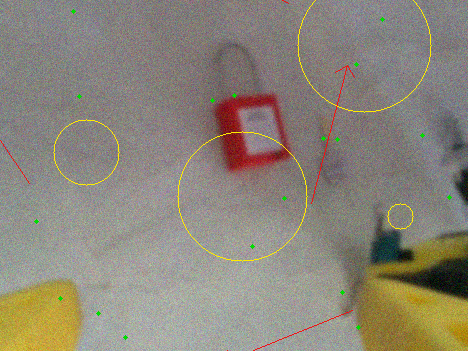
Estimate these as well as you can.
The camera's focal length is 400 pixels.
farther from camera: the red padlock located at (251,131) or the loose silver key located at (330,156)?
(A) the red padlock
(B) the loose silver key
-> (B) the loose silver key
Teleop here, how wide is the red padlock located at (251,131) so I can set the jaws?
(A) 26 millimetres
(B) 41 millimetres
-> (B) 41 millimetres
